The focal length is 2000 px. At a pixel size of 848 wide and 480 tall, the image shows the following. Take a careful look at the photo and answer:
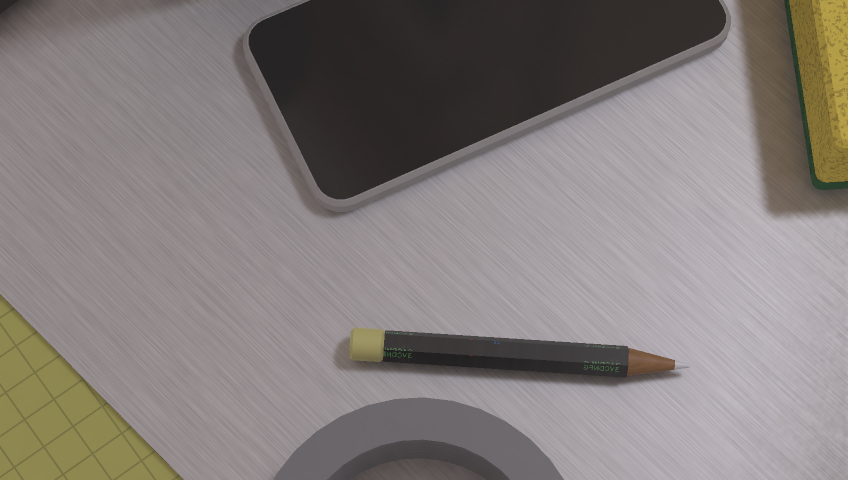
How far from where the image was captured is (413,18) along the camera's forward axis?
68.9 centimetres

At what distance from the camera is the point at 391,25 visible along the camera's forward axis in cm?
68.8

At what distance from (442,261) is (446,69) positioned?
0.220ft

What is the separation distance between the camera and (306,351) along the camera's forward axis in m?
0.66

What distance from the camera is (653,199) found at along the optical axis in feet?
2.22

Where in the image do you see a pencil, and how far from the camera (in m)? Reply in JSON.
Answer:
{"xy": [504, 353], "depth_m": 0.646}

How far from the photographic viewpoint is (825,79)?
65.0 cm

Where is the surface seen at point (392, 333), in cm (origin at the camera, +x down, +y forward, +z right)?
(3.0, 64.9, -1.0)

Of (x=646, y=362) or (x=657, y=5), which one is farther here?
(x=657, y=5)

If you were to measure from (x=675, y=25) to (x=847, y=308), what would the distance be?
0.11 m

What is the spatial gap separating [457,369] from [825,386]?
0.12 m

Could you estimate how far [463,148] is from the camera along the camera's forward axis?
673mm

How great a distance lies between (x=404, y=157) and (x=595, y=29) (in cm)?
8.1

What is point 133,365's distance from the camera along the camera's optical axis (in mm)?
654

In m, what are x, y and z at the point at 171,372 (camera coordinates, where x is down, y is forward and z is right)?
(0.043, 0.653, -0.082)

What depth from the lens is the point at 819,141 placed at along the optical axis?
66.2cm

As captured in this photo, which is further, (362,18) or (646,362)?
(362,18)
